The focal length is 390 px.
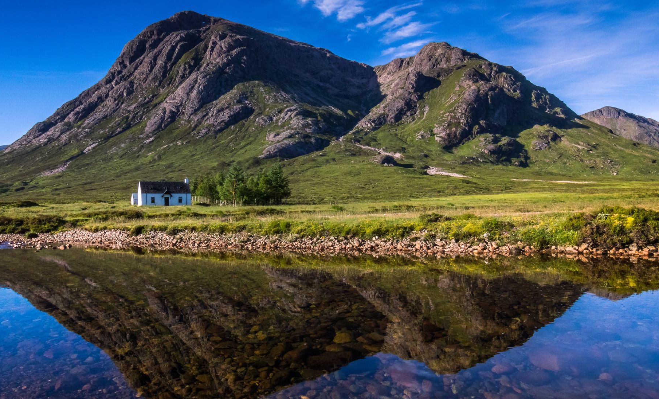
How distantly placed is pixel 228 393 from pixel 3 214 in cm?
8590

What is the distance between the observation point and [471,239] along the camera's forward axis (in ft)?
106

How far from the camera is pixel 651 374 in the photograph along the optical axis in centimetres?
988

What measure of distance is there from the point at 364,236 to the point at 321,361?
994 inches

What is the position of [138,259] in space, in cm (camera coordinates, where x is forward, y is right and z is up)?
(3257, -1601, -511)

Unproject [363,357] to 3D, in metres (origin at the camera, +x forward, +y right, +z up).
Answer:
(11.28, 0.97, -4.60)

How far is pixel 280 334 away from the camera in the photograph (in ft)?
43.7

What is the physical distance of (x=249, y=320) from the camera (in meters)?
14.9

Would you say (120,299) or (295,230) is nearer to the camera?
(120,299)

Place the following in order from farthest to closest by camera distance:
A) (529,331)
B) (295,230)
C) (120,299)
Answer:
1. (295,230)
2. (120,299)
3. (529,331)

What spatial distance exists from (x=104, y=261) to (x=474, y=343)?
30.1 metres

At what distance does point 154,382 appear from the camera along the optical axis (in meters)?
9.99

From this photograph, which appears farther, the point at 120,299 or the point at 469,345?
the point at 120,299

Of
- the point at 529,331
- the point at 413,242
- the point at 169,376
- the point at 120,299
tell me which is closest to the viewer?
the point at 169,376

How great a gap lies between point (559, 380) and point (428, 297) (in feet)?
26.0

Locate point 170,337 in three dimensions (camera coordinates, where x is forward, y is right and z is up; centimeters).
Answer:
(1317, -542, -470)

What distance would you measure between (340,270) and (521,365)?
15.4 m

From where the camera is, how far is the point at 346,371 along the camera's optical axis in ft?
34.2

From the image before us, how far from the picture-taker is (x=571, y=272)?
2282 centimetres

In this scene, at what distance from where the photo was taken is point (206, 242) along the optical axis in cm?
4072

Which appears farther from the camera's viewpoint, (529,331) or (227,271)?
(227,271)

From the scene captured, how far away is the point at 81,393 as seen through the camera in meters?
9.59

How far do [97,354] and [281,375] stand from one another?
20.3 ft
